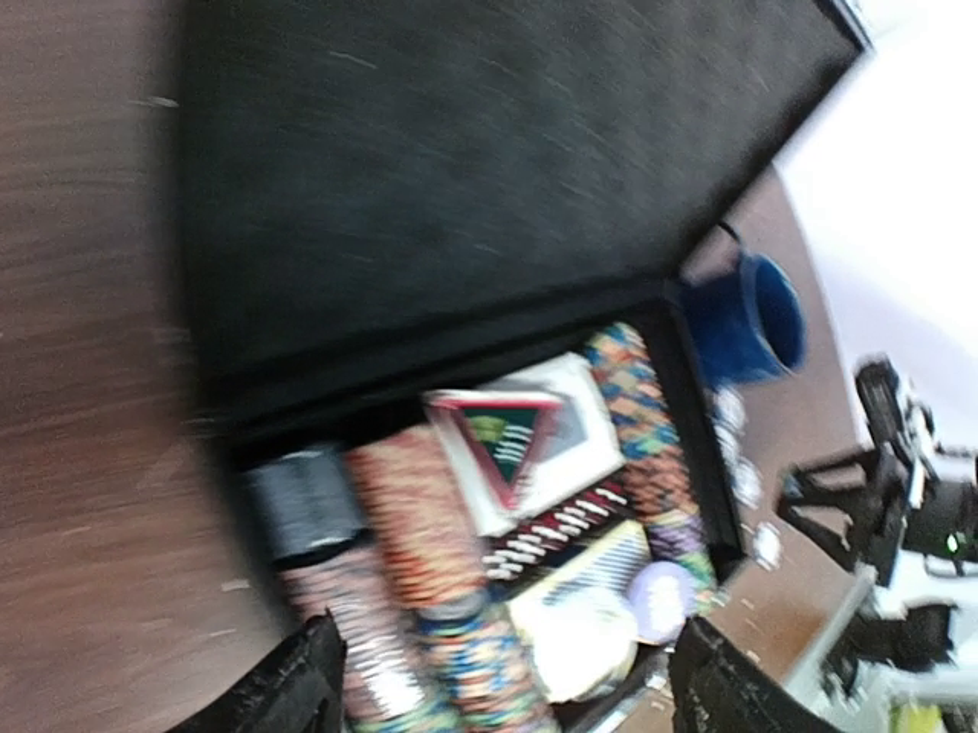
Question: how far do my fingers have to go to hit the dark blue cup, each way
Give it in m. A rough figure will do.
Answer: right 0.15 m; up 0.00 m; forward 0.23 m

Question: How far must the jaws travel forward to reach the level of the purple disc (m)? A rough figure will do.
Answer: 0.13 m

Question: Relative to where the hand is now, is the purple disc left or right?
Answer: right

